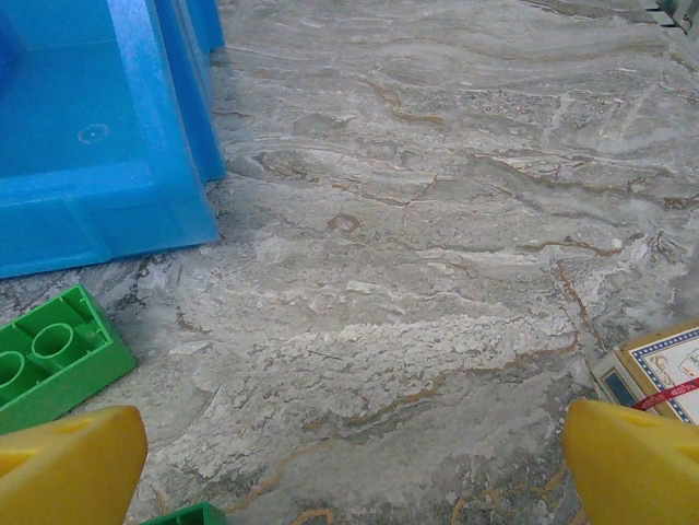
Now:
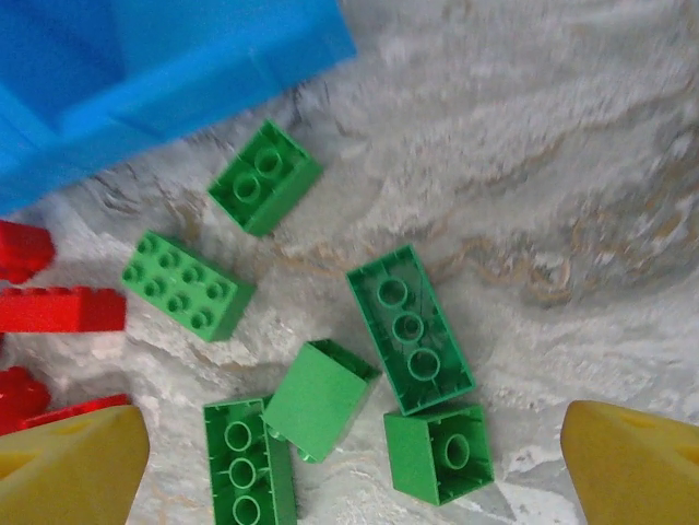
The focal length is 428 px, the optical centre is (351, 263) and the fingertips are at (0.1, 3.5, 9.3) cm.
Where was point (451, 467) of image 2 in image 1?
out of view
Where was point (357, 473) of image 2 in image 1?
out of view
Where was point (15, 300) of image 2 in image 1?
out of view
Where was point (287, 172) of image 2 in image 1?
[80, 356]
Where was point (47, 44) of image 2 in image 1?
out of view
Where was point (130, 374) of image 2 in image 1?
out of view
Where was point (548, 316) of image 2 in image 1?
out of view
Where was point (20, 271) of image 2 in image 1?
out of view
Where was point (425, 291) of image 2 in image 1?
out of view
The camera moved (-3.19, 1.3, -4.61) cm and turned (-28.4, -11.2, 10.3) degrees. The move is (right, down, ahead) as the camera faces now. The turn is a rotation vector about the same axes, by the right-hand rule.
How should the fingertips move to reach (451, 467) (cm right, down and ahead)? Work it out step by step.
Match in image 1: out of view, so can't triangulate
Estimated depth ≈ 16.5 cm
Right of the camera = (x - centre x) · depth / focal length = (451 - 351) · 16.5 / 428 = 3.9 cm
Down from the camera = (y - centre y) · depth / focal length = (467 - 263) · 16.5 / 428 = 7.9 cm
From the fingertips = (right, down, depth) - fingertips = (3.9, 7.9, 16.5) - (0.1, 3.5, 9.3) = (3.8, 4.4, 7.2) cm
Would closing now pinch that exact spot? no
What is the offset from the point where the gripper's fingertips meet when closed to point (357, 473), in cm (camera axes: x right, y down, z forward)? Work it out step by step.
Match in image 1: out of view, so can't triangulate
Estimated depth ≈ 19.7 cm
Right of the camera = (x - centre x) · depth / focal length = (357 - 351) · 19.7 / 428 = 0.3 cm
Down from the camera = (y - centre y) · depth / focal length = (473 - 263) · 19.7 / 428 = 9.7 cm
From the fingertips = (right, down, depth) - fingertips = (0.3, 9.7, 19.7) - (0.1, 3.5, 9.3) = (0.2, 6.2, 10.4) cm
Would closing now pinch that exact spot? no
